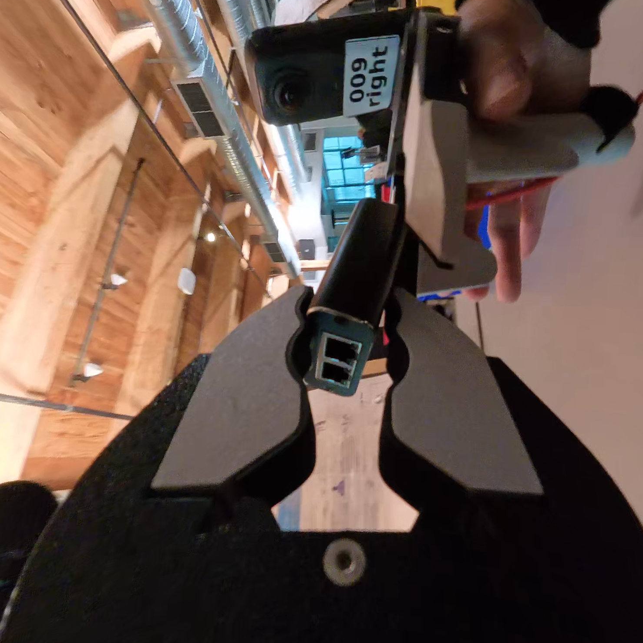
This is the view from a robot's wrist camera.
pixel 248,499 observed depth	6.1 centimeters.
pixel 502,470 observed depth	6.3 centimeters.
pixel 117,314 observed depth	357.1 centimeters.
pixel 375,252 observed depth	11.4 centimeters.
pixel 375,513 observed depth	49.2 centimeters.
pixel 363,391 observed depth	59.0 centimeters.
